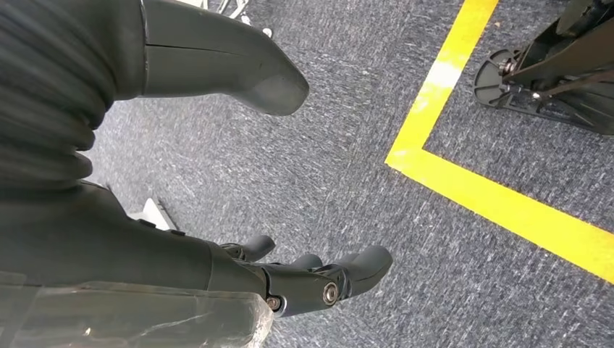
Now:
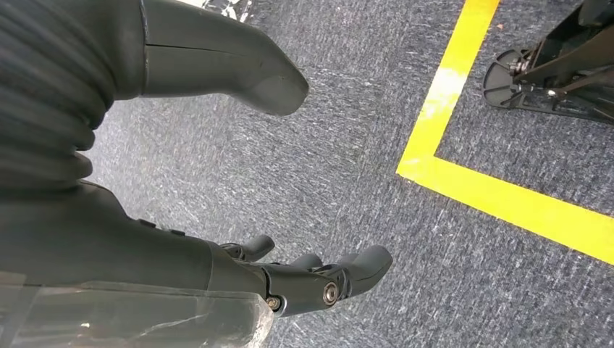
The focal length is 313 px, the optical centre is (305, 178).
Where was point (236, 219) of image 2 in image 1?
[230, 196]
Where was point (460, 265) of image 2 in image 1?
[437, 255]
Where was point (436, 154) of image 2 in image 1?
[424, 147]
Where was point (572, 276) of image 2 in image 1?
[537, 272]
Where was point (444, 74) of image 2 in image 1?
[440, 67]
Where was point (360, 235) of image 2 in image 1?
[346, 220]
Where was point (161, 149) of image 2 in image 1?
[162, 123]
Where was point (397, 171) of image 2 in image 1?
[386, 161]
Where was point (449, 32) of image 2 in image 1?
[448, 26]
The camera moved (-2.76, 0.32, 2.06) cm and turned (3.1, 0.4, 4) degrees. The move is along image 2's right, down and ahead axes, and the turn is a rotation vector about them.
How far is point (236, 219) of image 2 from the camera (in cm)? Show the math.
Same point in image 1: (230, 196)
Lens distortion: small
With the camera's turn undone = (230, 196) rotated by (-3.1, -0.4, -4) degrees = (229, 218)
Disparity in x = 229 − 236 = -7 px, too small to triangulate
Depth ≈ 104.8 cm
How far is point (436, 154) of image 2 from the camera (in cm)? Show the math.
Same point in image 1: (424, 147)
Lens distortion: small
With the camera's turn undone = (424, 147) rotated by (-3.1, -0.4, -4) degrees = (419, 156)
Disparity in x = 419 − 436 = -17 px
Pixels from centre = 419 − 305 = 114 px
Depth = (focal length × move right − pixels from centre × move ahead) / disparity = (313 × (-2.76) − 114 × 2.06) / (-17) = (-863.88 − 234.84) / (-17) = -1098.72 / (-17) = 64.6 cm
